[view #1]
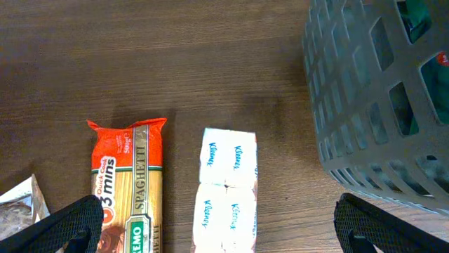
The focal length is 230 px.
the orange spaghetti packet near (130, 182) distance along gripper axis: 5.1 inches
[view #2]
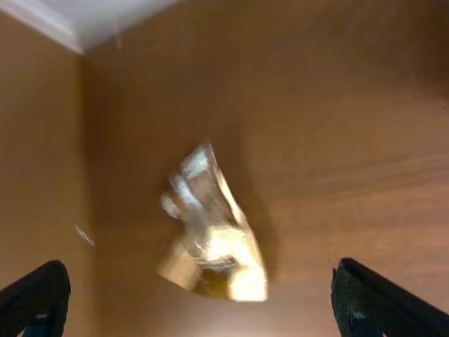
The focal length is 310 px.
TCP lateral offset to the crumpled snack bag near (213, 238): Right: 0.2 inches
